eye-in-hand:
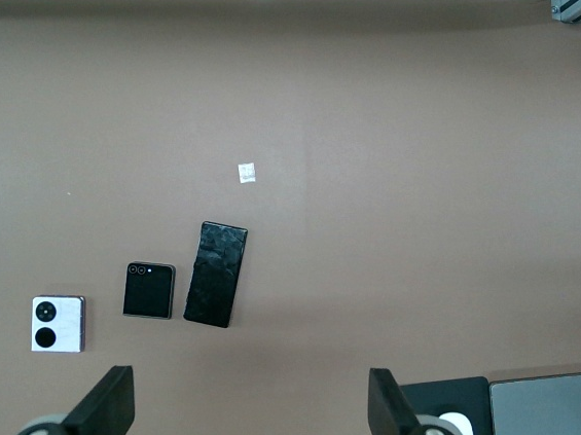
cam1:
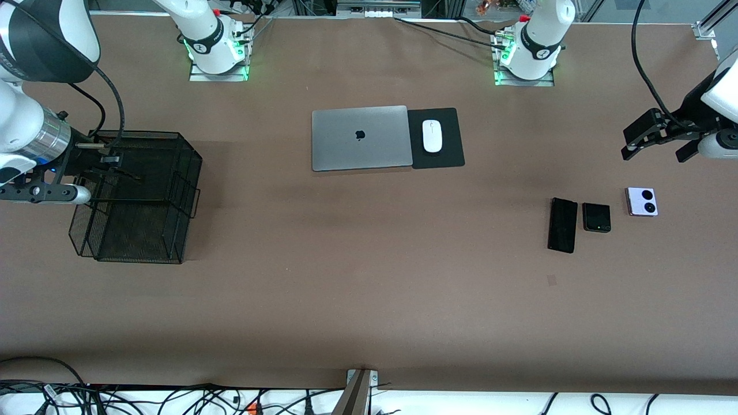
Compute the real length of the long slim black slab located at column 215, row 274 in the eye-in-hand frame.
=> ~15.6 cm
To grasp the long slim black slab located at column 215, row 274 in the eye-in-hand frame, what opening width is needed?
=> ~7.1 cm
